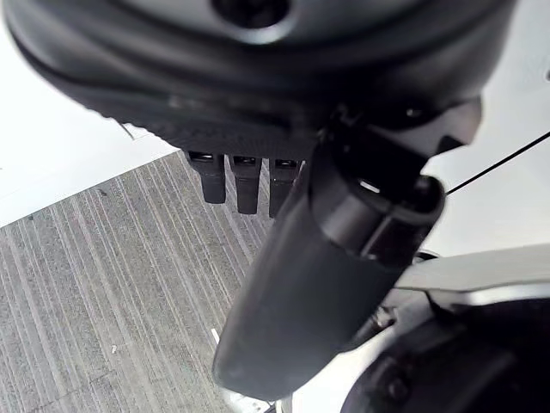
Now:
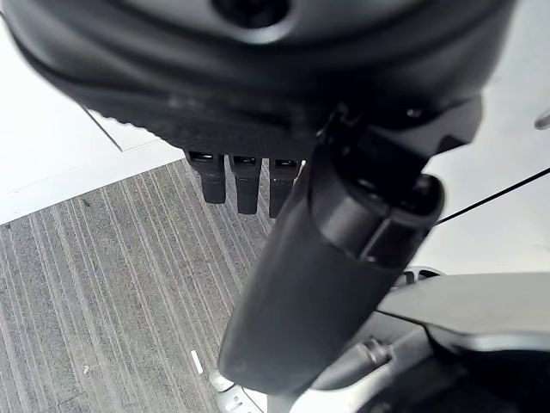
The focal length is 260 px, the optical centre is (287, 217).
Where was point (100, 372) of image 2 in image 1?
[127, 351]
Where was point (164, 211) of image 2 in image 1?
[177, 197]
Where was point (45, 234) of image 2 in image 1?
[67, 224]
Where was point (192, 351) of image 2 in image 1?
[212, 329]
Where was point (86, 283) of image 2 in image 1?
[108, 268]
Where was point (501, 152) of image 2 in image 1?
[516, 110]
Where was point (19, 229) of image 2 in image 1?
[41, 220]
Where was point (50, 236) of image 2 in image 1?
[71, 225]
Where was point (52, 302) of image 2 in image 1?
[78, 287]
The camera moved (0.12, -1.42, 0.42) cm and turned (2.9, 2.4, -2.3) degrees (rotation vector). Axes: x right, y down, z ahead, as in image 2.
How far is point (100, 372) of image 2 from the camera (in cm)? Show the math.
In image 1: (127, 351)
Lens distortion: small
With the camera's turn undone = (127, 351) rotated by (-2.9, -2.4, 2.3) degrees = (101, 365)
Shift in y = 365 - 372 = -7 px, too small to triangulate
Depth ≈ 55.8 cm
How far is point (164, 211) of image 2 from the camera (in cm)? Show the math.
In image 1: (177, 197)
Lens distortion: small
With the camera's turn undone = (177, 197) rotated by (-2.9, -2.4, 2.3) degrees = (165, 205)
Shift in y = 205 - 211 = -6 px, too small to triangulate
Depth ≈ 65.9 cm
